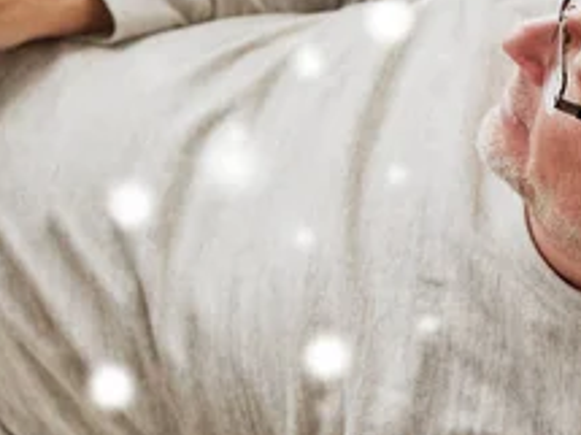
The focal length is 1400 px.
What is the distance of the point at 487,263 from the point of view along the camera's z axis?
1.02 m

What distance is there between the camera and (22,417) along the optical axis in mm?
1146

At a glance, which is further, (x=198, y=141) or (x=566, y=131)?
(x=198, y=141)

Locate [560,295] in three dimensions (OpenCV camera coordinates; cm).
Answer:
(19, 5, 98)

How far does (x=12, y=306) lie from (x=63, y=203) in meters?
0.09

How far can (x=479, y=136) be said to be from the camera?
0.99 m

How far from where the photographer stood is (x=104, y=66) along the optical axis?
1211 mm

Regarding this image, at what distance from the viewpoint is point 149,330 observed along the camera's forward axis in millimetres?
1109

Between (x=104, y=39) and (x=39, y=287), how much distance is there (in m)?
0.24

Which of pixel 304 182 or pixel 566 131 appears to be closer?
pixel 566 131

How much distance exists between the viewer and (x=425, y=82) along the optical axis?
115cm

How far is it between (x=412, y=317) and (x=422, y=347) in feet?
0.08

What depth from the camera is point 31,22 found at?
3.93ft

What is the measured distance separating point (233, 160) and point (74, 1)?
209 millimetres

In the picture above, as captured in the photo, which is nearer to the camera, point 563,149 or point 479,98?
point 563,149

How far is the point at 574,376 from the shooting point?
38.1 inches

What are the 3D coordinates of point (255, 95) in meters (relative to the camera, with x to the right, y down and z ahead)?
(-0.03, -0.10, 1.19)

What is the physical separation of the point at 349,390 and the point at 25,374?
0.91 ft

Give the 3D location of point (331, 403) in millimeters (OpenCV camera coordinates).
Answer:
(30, 137, 1028)

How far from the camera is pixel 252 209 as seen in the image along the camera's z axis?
112cm

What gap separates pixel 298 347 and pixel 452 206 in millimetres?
156
